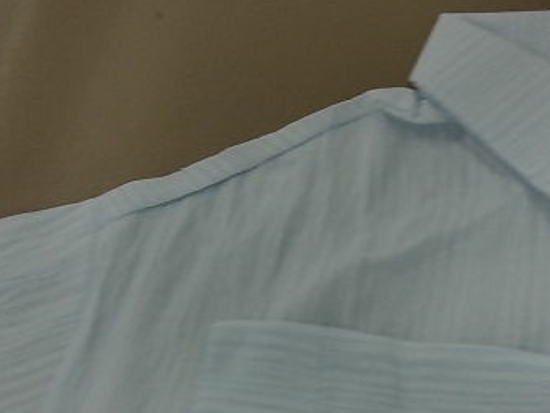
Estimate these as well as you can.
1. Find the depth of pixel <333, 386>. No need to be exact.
It's 28 centimeters away.
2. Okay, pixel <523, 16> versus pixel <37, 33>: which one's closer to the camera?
Pretty sure it's pixel <523, 16>.
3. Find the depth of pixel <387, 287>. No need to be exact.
It's 29 centimeters away.
